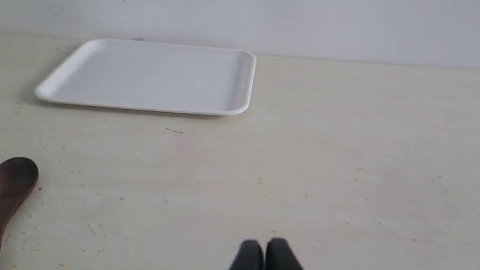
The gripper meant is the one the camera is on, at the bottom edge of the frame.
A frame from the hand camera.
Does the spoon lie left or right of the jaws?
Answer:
Left.
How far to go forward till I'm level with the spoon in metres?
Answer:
0.259 m.
